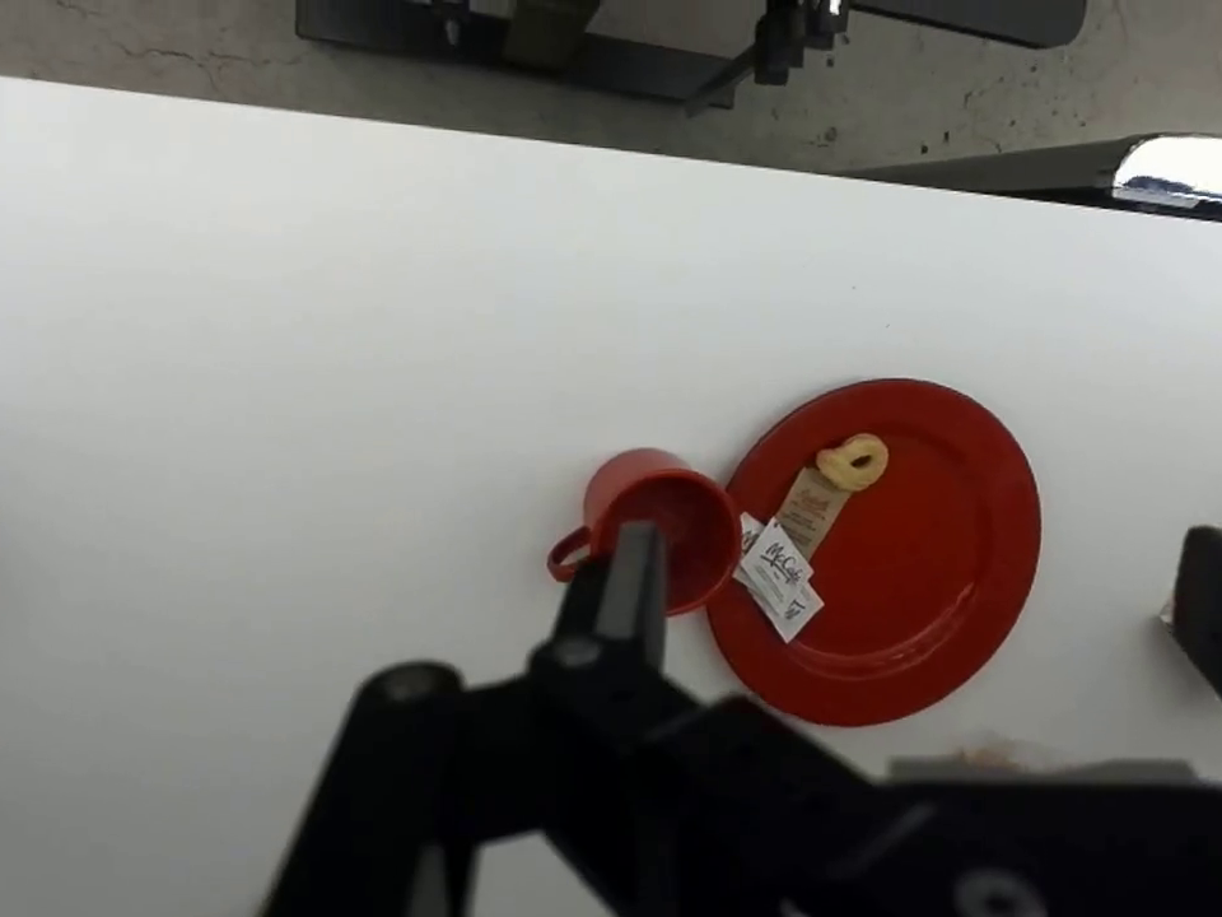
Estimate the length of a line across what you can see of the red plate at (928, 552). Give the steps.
Actual size ≈ 25.9 cm
Edge pixels: (847, 725), (907, 380)
Size in pixels = √((907 - 847)² + (725 - 380)²) = 350 px
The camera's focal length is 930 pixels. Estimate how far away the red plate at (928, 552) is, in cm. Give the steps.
Depth = focal length × actual size / size in pixels = 930 × 25.9 / 350 = 68.8 cm
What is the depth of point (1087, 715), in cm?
76.6
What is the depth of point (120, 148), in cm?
50.1
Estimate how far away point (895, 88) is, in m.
1.636
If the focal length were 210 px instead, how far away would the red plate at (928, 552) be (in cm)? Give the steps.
Depth = focal length × actual size / size in pixels = 210 × 25.9 / 350 = 15.5 cm
